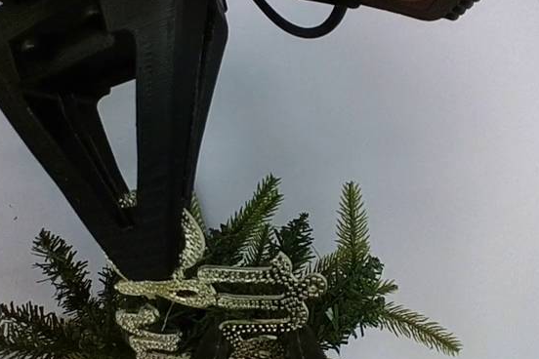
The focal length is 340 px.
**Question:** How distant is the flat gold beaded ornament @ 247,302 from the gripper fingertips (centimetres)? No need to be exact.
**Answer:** 2

